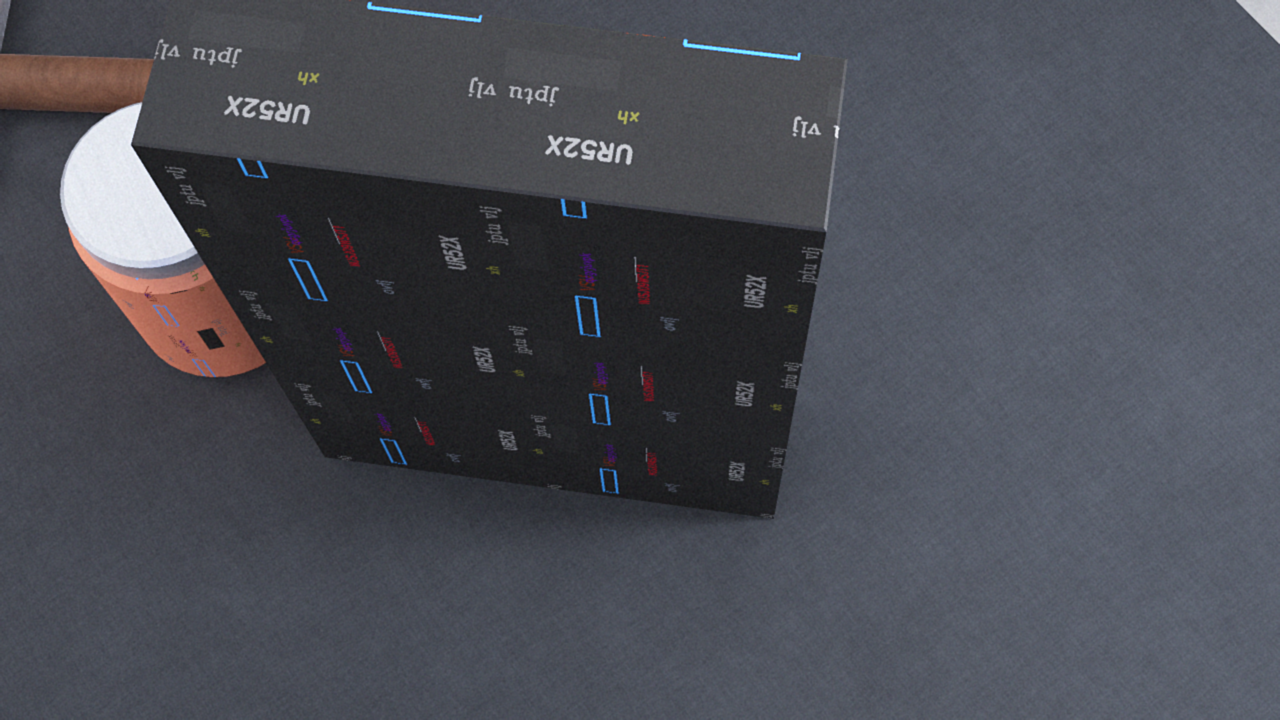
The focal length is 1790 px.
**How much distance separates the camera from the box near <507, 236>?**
about 51.3 cm

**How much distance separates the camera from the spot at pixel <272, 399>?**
about 77.2 cm

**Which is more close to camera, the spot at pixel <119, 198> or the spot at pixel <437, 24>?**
the spot at pixel <437, 24>

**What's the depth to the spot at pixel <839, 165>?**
about 80.6 cm

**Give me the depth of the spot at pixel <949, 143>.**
about 80.9 cm

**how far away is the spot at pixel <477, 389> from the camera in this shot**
about 64.6 cm

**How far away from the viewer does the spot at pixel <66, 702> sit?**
about 72.8 cm

